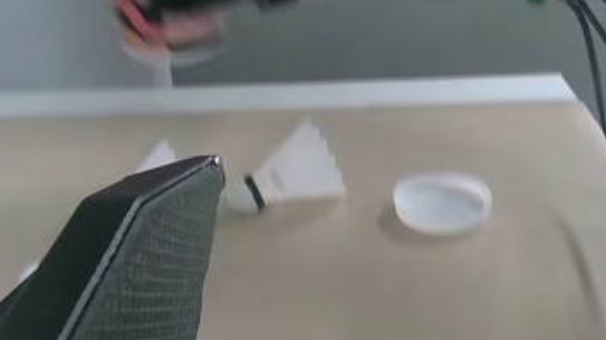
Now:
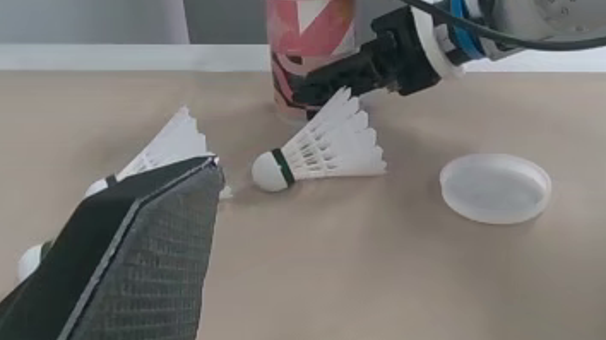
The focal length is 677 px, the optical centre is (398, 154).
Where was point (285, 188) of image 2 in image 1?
[256, 211]
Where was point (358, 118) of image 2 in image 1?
[319, 145]
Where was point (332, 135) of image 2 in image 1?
[297, 160]
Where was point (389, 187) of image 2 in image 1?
[348, 208]
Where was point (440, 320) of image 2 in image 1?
[388, 315]
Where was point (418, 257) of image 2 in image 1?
[372, 264]
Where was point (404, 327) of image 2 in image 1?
[357, 321]
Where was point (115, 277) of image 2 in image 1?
on the gripper
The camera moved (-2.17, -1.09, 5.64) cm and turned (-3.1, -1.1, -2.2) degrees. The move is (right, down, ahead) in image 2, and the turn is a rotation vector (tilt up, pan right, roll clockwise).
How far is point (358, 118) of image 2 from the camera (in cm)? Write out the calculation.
In image 1: (319, 145)
Lens distortion: small
Without the rotation = (319, 145) rotated by (3.1, 1.1, 2.2) degrees = (333, 106)
Disparity in x = 333 - 358 = -25 px
Pixels from centre = 333 - 398 = -65 px
Depth = (focal length * move right - pixels from centre * move ahead) / disparity = (677 * (-2.17) - (-65) * 5.64) / (-25) = (-1469.09 - (-366.6)) / (-25) = -1102.49 / (-25) = 44.1 cm
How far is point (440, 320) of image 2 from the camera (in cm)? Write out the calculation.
In image 1: (388, 315)
Lens distortion: small
Without the rotation = (388, 315) rotated by (3.1, 1.1, 2.2) degrees = (396, 276)
Disparity in x = 396 - 440 = -44 px
Pixels from centre = 396 - 398 = -2 px
Depth = (focal length * move right - pixels from centre * move ahead) / disparity = (677 * (-2.17) - (-2) * 5.64) / (-44) = (-1469.09 - (-11.28)) / (-44) = -1457.81 / (-44) = 33.1 cm
